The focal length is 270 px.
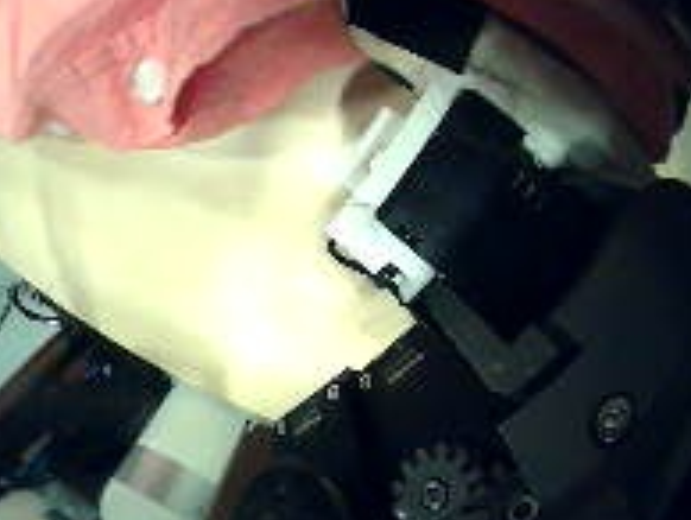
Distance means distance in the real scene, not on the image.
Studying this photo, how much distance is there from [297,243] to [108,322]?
0.230 m

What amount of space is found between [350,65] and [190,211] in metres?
0.108

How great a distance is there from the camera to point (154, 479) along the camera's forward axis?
15.6 cm

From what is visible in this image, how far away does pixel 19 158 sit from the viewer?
0.102 metres

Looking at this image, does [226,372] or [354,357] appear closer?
[354,357]

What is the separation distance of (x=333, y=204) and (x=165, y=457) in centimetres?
26.0

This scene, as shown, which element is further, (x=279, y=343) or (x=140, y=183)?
(x=279, y=343)

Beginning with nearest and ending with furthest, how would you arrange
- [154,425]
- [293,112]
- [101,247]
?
[293,112]
[101,247]
[154,425]

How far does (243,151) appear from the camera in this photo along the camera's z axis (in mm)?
110

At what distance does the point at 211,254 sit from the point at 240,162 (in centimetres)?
6.0

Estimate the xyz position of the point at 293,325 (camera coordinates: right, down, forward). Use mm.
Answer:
(-30, 41, 165)

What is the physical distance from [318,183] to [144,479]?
0.911 feet

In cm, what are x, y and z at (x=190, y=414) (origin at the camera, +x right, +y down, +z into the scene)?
(-14.2, 16.1, 21.7)

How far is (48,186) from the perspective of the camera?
118 mm

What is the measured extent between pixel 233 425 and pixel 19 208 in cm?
32.8

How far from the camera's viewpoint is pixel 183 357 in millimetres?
204

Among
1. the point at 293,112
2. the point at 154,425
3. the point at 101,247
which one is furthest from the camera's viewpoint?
the point at 154,425

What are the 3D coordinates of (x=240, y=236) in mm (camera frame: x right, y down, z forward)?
(-54, -12, 134)

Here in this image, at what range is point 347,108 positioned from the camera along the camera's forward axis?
0.331 ft

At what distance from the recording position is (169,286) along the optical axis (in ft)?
0.522

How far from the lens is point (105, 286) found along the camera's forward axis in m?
0.169

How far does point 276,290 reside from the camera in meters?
0.151
